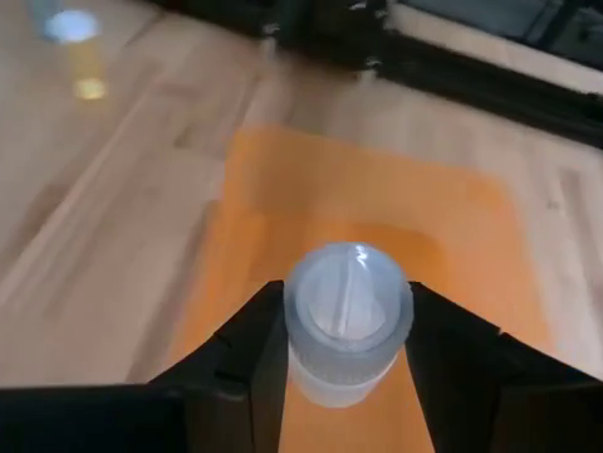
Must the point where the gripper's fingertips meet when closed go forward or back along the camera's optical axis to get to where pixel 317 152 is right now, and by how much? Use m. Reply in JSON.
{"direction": "forward", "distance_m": 0.163}

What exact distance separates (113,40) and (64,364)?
0.990 feet

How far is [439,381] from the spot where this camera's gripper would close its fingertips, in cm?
3.5

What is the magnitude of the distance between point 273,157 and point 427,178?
10.8 cm

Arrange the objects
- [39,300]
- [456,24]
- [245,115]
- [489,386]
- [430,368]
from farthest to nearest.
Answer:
[456,24] → [245,115] → [39,300] → [430,368] → [489,386]

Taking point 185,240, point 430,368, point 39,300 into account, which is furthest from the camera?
point 185,240

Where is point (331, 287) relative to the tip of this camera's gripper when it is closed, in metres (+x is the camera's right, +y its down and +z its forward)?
(-0.007, -0.005, -0.016)

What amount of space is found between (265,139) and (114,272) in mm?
125

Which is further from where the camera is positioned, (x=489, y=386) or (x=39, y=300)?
(x=39, y=300)

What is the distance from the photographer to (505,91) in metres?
0.459

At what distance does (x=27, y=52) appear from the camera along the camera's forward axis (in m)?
0.351

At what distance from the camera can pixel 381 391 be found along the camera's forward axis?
24.1 cm

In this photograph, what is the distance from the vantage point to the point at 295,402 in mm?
229

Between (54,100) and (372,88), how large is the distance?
292 mm

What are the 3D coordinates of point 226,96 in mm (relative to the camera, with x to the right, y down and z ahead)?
(-68, -118, 370)

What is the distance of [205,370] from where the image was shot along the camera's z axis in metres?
0.061

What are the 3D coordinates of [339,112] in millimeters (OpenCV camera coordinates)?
(37, -110, 391)

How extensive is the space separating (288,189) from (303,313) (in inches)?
8.39

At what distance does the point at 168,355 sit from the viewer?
23.1 centimetres

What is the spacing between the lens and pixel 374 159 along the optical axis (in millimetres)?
273

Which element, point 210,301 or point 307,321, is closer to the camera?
point 307,321

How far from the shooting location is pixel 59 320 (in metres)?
0.230

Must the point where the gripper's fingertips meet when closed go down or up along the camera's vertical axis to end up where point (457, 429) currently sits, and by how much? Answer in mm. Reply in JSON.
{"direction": "down", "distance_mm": 18}

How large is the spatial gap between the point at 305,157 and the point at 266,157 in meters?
0.026

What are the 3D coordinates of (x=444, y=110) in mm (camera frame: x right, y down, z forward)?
(153, -125, 431)

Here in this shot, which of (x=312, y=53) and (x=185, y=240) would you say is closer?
(x=185, y=240)

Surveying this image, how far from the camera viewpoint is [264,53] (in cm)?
42.1
